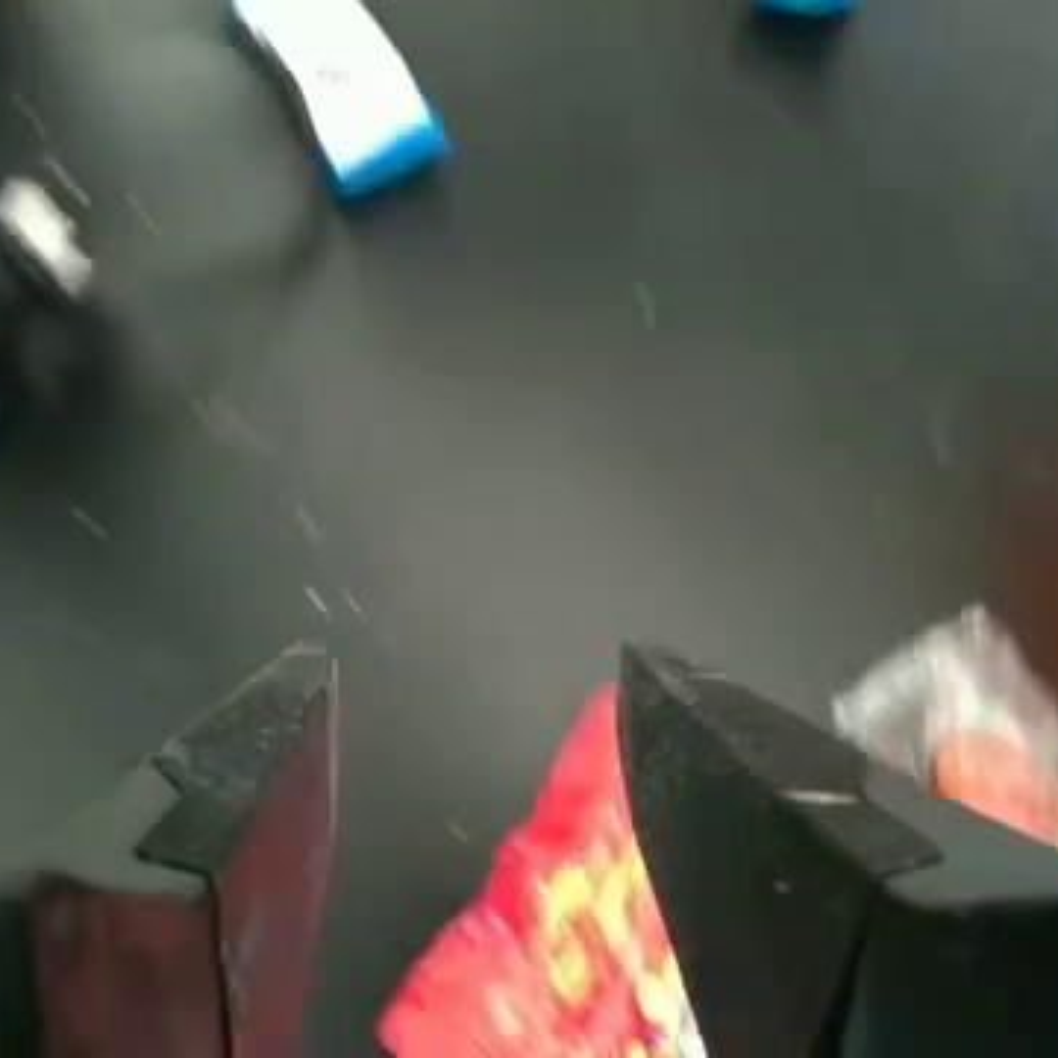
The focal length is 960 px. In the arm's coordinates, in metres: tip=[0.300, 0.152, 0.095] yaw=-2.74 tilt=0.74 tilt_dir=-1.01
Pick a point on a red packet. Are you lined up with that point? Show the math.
Red packet: at (559, 912)
Spot straight below the gripper: (514, 778)
Offset right in the image ≈ 0.008 m
Offset up in the image ≈ -0.026 m
Image right, in the arm's axes = (cos(yaw), sin(yaw)) = (cos(-2.74), sin(-2.74)) = (-0.920, -0.391)
Image up, in the arm's axes = (-sin(yaw), cos(yaw)) = (0.391, -0.920)
Move = offset right * image right + offset up * image up = 0.008 * (-0.920, -0.391) + (-0.026) * (0.391, -0.920) = (-0.018, 0.021) m
New position = tip + move = (0.300, 0.152) + (-0.018, 0.021) = (0.282, 0.173) m
Length of the move = sqrt((-0.018)^2 + 0.021^2) = 0.028 m
Lined up (within 0.02 m)? 0.028 >= 0.02, so no
